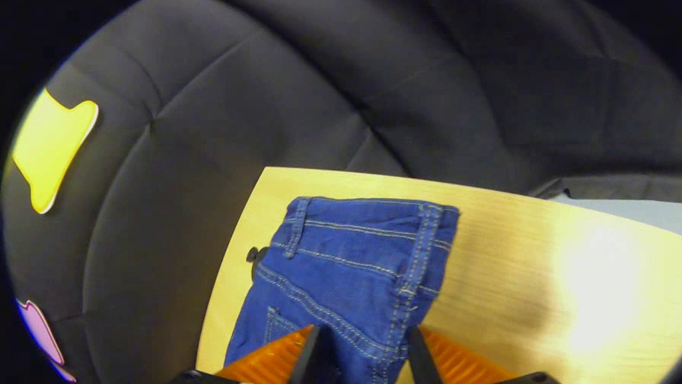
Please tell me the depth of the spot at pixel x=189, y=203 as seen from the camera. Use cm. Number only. 31.5
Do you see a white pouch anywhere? nope
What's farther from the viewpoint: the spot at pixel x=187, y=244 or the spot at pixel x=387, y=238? spot at pixel x=187, y=244
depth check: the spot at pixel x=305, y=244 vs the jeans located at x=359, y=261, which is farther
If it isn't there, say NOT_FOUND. spot at pixel x=305, y=244
